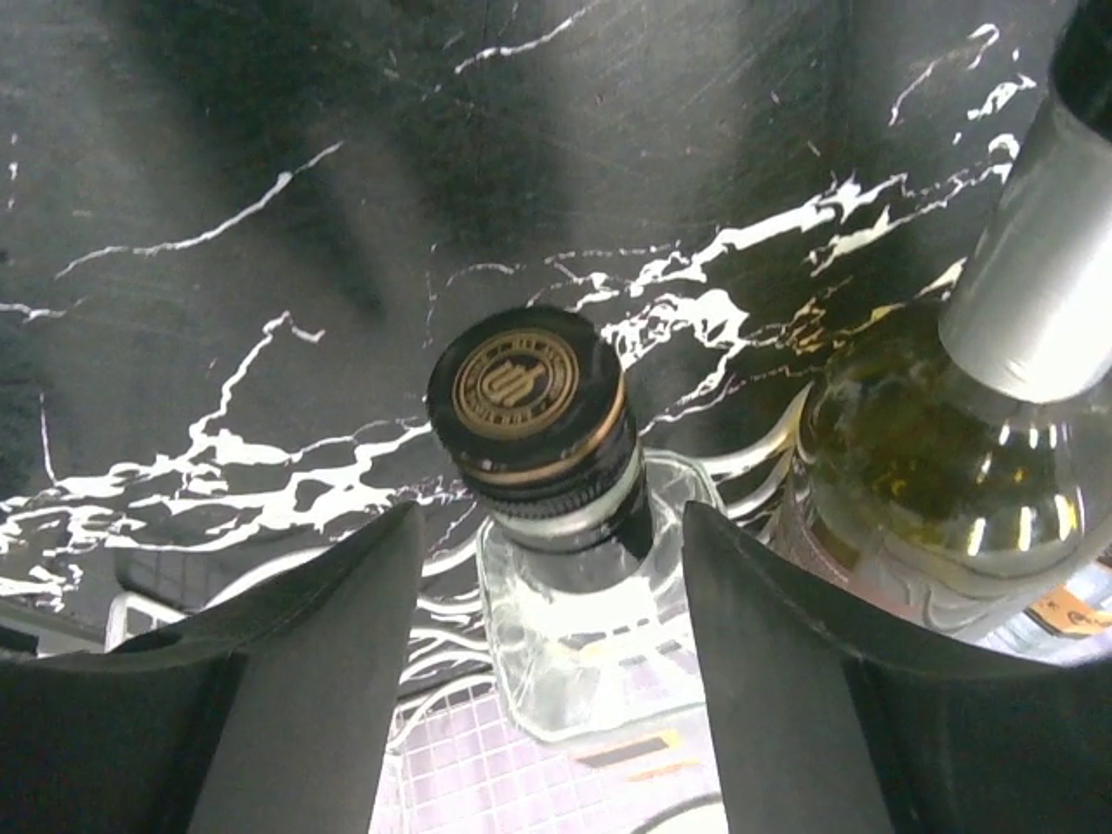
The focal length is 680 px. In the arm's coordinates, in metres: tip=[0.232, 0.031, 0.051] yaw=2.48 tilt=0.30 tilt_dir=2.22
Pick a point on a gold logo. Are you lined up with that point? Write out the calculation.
Gold logo: at (515, 383)
Going straight down, the gripper lands at: (550, 514)
Gap right in the image ~ -0.008 m
Gap up in the image ~ 0.059 m
Image right, in the arm's axes = (cos(yaw), sin(yaw)) = (cos(2.48), sin(2.48)) = (-0.789, 0.614)
Image up, in the arm's axes = (-sin(yaw), cos(yaw)) = (-0.614, -0.789)
Move = gap right * image right + gap up * image up = -0.008 * (-0.789, 0.614) + 0.059 * (-0.614, -0.789) = (-0.030, -0.051) m
Goal = tip + move = (0.232, 0.031) + (-0.030, -0.051) = (0.202, -0.020) m
Length of the move = sqrt((-0.030)**2 + (-0.051)**2) = 0.059 m
Lined up (within 0.02 m)? 0.059 >= 0.02, so no
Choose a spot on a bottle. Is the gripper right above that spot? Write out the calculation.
Bottle: at (947, 494)
Going straight down, the gripper lands at: (550, 514)
Gap right in the image ~ 0.084 m
Gap up in the image ~ 0.005 m
Image right, in the arm's axes = (cos(yaw), sin(yaw)) = (cos(2.48), sin(2.48)) = (-0.789, 0.614)
Image up, in the arm's axes = (-sin(yaw), cos(yaw)) = (-0.614, -0.789)
Move = gap right * image right + gap up * image up = 0.084 * (-0.789, 0.614) + 0.005 * (-0.614, -0.789) = (-0.069, 0.048) m
Goal = tip + move = (0.232, 0.031) + (-0.069, 0.048) = (0.163, 0.079) m
Length of the move = sqrt((-0.069)**2 + 0.048**2) = 0.084 m
Lined up (within 0.02 m)? 0.084 >= 0.02, so no
